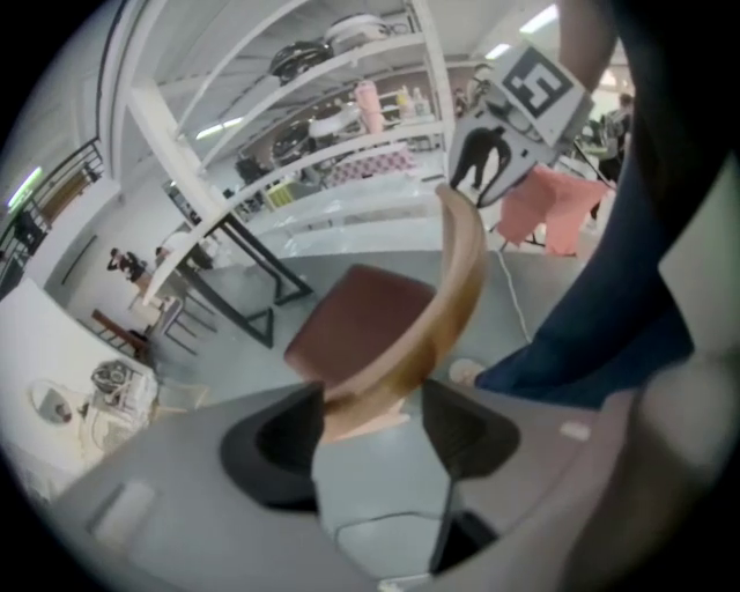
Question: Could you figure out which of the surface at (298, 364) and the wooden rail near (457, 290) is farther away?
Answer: The surface at (298, 364) is further.

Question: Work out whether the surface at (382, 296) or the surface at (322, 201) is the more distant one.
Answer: It's the surface at (322, 201).

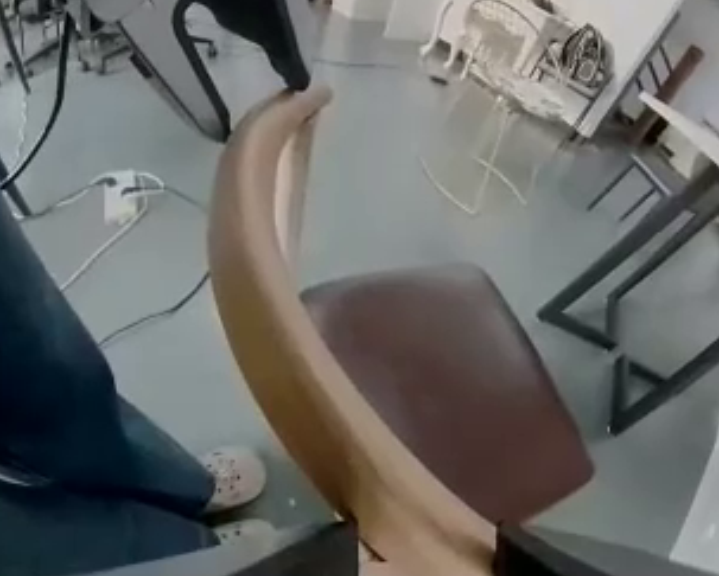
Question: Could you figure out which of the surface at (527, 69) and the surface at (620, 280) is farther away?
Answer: The surface at (527, 69) is further.

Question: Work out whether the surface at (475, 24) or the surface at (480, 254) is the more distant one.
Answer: It's the surface at (475, 24).

